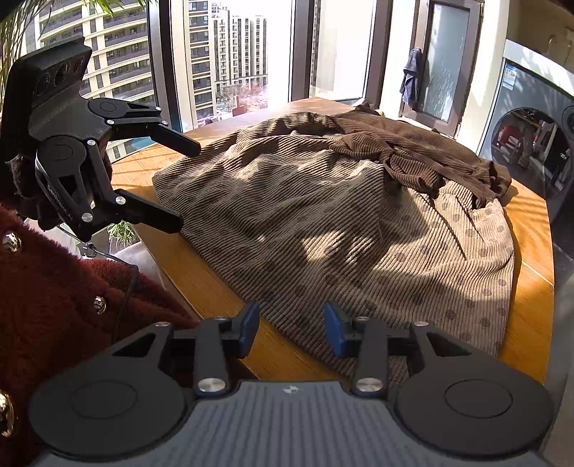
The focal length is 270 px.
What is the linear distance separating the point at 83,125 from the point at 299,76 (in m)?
1.29

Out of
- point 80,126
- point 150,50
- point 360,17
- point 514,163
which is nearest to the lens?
point 80,126

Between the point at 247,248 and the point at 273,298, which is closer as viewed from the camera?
the point at 273,298

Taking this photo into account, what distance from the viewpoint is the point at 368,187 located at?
259 millimetres

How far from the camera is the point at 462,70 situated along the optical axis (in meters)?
1.09

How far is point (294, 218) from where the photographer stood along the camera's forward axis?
247mm

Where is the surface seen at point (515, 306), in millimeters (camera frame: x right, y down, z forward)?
(221, 63, 190)

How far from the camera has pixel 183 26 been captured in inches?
28.11

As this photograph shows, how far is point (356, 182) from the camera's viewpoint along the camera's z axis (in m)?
0.27

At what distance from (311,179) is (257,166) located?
0.07m

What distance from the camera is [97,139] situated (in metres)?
0.16

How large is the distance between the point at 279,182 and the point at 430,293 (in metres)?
0.20

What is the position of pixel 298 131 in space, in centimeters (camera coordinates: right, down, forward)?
(1.0, -16.7, 37.9)

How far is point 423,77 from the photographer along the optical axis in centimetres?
132.1

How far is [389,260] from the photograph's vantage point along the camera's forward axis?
0.22 meters

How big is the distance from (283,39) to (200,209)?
1259 mm

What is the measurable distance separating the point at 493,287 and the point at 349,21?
5.915 feet

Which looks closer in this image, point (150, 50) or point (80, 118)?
point (80, 118)

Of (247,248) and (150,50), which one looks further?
(150,50)

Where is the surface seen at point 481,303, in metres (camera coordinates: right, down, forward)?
(0.156, 0.050, 0.176)

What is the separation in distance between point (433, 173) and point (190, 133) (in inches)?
15.67

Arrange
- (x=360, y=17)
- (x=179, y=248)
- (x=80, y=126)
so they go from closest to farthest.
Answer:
(x=80, y=126)
(x=179, y=248)
(x=360, y=17)

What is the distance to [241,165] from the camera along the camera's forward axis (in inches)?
12.64
